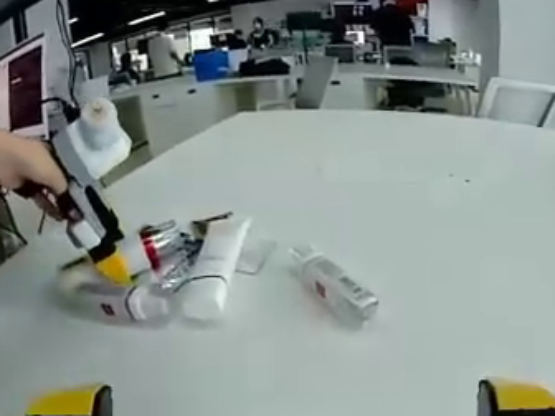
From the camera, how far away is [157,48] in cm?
478.3

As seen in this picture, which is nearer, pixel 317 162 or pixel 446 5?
pixel 317 162

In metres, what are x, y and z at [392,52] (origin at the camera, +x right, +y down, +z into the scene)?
(1.263, -1.783, 3.510)

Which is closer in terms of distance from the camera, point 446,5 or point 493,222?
point 493,222

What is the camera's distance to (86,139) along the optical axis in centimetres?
30.7

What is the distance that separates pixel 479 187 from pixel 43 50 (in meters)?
0.876

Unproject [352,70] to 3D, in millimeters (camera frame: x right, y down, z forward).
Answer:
(594, -1128, 2634)

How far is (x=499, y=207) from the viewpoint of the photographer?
46.2 centimetres

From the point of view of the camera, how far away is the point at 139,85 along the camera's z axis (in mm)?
3710

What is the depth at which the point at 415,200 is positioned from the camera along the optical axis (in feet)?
1.660

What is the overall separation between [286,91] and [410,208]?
269.9 cm

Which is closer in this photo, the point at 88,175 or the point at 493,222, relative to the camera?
the point at 88,175

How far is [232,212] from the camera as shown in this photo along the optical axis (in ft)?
1.741

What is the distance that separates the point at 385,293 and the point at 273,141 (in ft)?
1.978

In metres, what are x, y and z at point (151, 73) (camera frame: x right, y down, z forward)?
(-1.933, -2.074, 4.819)

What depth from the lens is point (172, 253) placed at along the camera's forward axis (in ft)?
1.392

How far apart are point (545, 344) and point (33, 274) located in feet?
2.111

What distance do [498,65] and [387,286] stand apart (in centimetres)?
274.6

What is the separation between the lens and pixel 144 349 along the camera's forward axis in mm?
294

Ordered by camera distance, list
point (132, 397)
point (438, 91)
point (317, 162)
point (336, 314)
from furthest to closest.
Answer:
point (438, 91), point (317, 162), point (336, 314), point (132, 397)

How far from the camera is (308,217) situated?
0.489 meters

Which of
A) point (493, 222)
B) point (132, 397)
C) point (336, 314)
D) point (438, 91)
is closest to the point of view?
point (132, 397)

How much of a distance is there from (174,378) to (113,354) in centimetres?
7.6
